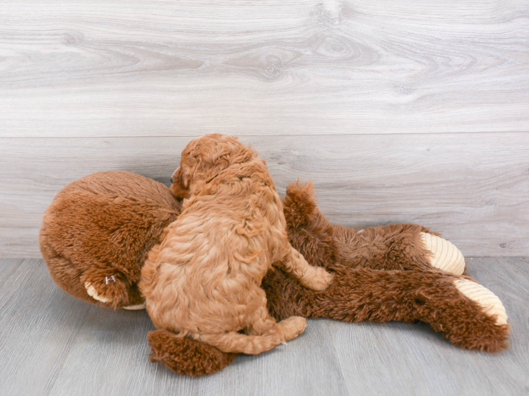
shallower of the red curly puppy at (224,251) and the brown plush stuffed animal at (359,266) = red curly puppy
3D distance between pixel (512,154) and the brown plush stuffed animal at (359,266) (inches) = 13
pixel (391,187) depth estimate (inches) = 35
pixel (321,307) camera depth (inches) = 30
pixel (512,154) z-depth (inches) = 34
